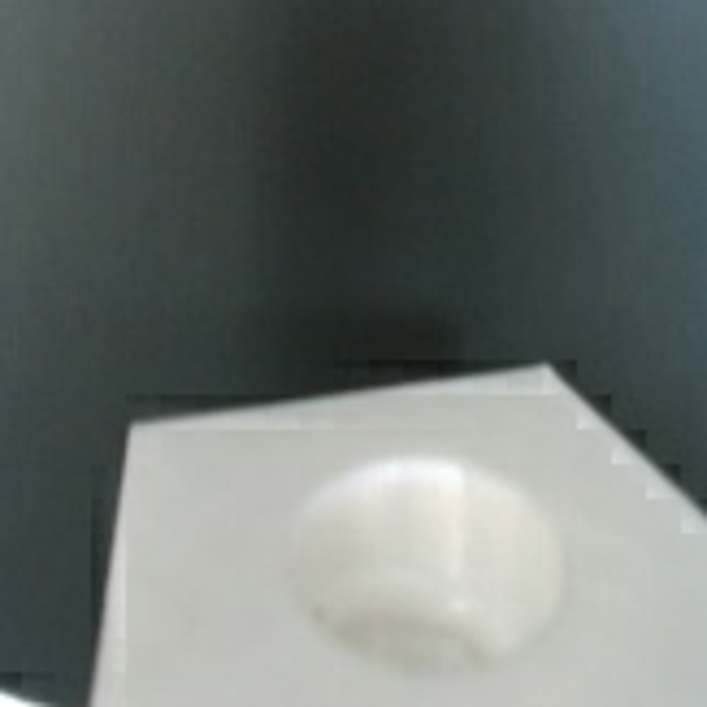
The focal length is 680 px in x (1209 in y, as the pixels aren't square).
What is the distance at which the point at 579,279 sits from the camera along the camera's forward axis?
0.117 m

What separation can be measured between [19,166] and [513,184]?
83 millimetres

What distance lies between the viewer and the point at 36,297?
0.407ft

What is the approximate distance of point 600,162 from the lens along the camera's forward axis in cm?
11.2

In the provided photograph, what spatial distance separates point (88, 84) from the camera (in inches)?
4.46

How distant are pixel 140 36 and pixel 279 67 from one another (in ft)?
0.073

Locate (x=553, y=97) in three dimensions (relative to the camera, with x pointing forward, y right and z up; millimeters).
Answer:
(110, 32, 23)

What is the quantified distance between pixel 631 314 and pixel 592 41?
1.14 inches

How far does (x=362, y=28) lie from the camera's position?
0.108m

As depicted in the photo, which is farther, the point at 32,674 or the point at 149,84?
the point at 32,674

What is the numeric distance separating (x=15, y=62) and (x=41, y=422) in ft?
0.126

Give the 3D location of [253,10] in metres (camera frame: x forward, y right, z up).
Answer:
(0.109, -0.016, 0.031)

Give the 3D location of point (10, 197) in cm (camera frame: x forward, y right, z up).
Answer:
(11.9, -5.9, 1.5)

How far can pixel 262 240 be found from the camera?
4.68 inches

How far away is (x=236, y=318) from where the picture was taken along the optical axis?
0.404ft

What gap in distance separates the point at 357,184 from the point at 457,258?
1.9 cm

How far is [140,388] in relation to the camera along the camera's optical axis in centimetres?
12.8

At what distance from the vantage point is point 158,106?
114 mm

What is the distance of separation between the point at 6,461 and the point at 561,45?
0.110 m

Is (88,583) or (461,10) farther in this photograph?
(88,583)

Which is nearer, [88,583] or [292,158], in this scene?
[292,158]
